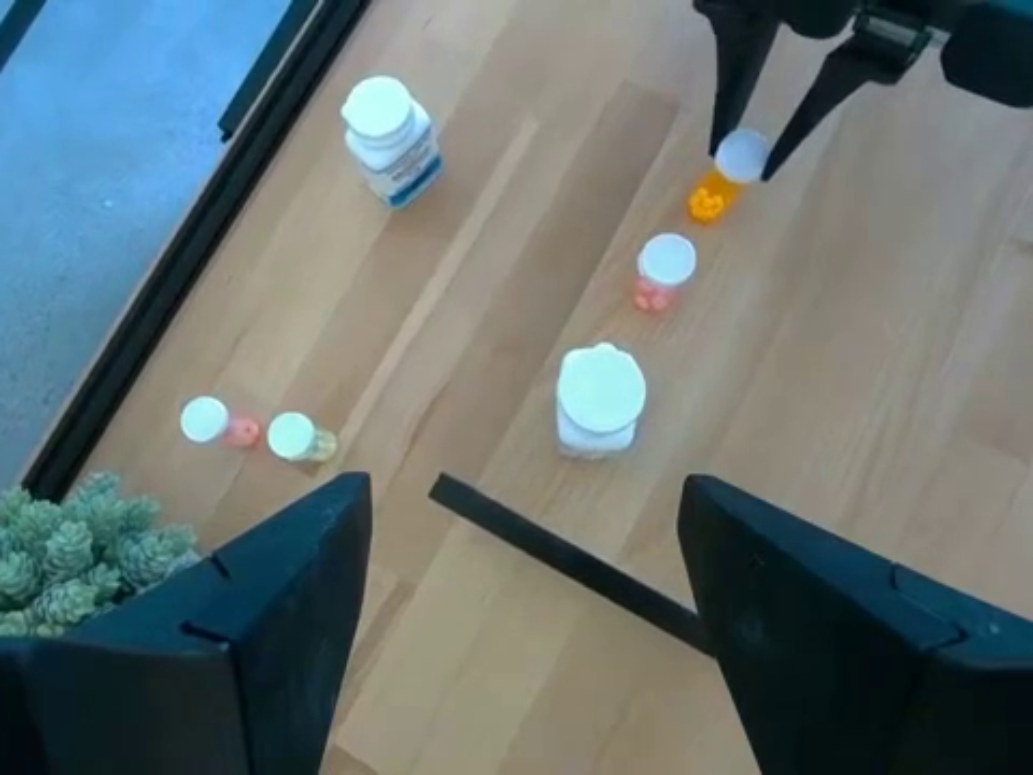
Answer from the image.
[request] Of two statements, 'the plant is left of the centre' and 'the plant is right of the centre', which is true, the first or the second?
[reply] the first
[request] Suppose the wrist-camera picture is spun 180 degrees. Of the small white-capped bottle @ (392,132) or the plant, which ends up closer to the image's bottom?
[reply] the small white-capped bottle
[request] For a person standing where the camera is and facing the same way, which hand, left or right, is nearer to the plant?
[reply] left
